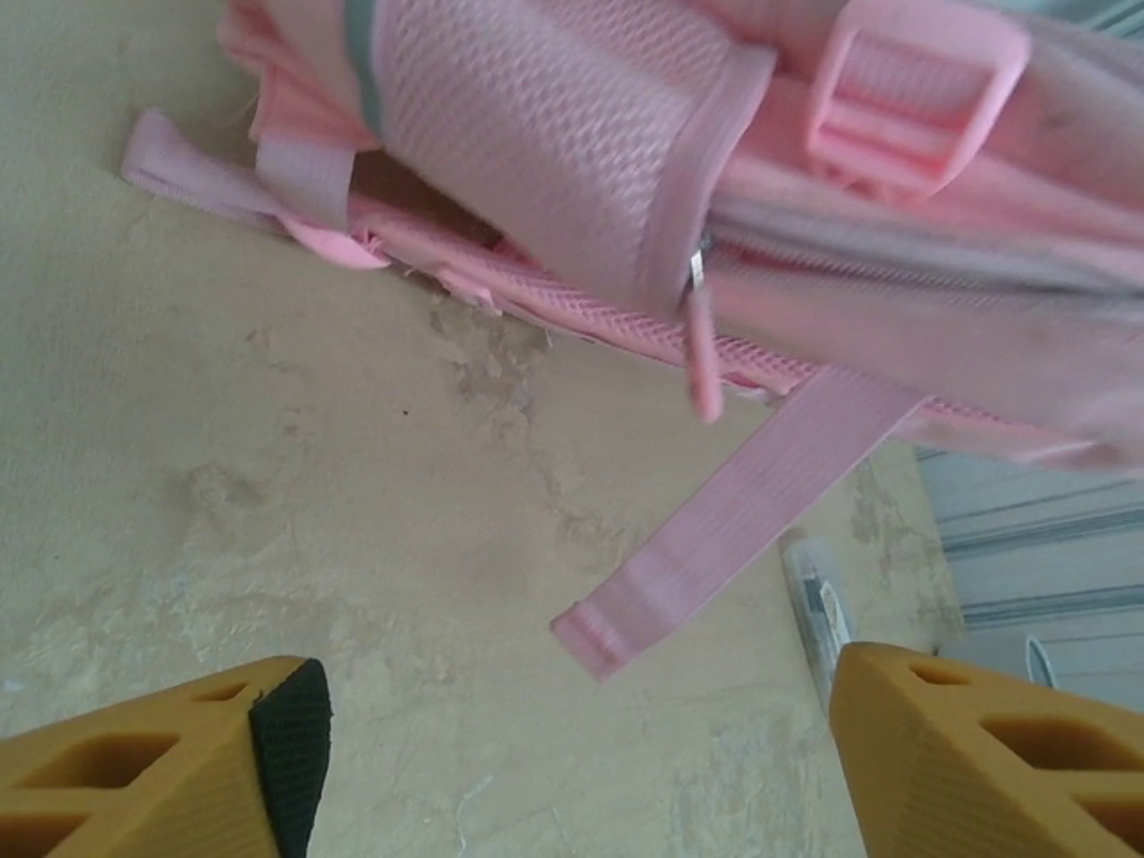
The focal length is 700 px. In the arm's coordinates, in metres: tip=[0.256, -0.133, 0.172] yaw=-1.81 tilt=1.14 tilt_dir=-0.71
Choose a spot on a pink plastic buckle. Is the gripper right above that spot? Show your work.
Pink plastic buckle: at (912, 90)
Where the gripper would land: (170, 733)
Gap right in the image: about 0.037 m
Gap up in the image: about 0.105 m
Image right, in the arm's axes = (cos(yaw), sin(yaw)) = (cos(-1.81), sin(-1.81)) = (-0.237, -0.972)
Image up, in the arm's axes = (-sin(yaw), cos(yaw)) = (0.972, -0.237)
Move = gap right * image right + gap up * image up = 0.037 * (-0.237, -0.972) + 0.105 * (0.972, -0.237) = (0.093, -0.061) m
Goal = tip + move = (0.256, -0.133) + (0.093, -0.061) = (0.349, -0.194) m
Distance to move = sqrt(0.093^2 + (-0.061)^2) = 0.111 m
Lined up (within 0.02 m)? 0.111 >= 0.02, so no
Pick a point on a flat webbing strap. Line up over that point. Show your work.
Flat webbing strap: at (715, 519)
Where the gripper would land: (170, 733)
Gap right in the image: about 0.079 m
Gap up in the image: about 0.050 m
Image right, in the arm's axes = (cos(yaw), sin(yaw)) = (cos(-1.81), sin(-1.81)) = (-0.237, -0.972)
Image up, in the arm's axes = (-sin(yaw), cos(yaw)) = (0.972, -0.237)
Move = gap right * image right + gap up * image up = 0.079 * (-0.237, -0.972) + 0.050 * (0.972, -0.237) = (0.030, -0.089) m
Goal = tip + move = (0.256, -0.133) + (0.030, -0.089) = (0.286, -0.222) m
Distance to move = sqrt(0.030^2 + (-0.089)^2) = 0.094 m
Lined up before moving (within 0.02 m)? 0.094 >= 0.02, so no
